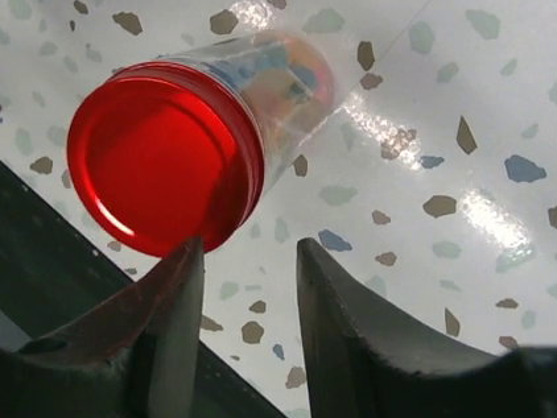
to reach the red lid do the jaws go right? no
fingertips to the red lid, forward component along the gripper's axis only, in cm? roughly 2.5 centimeters
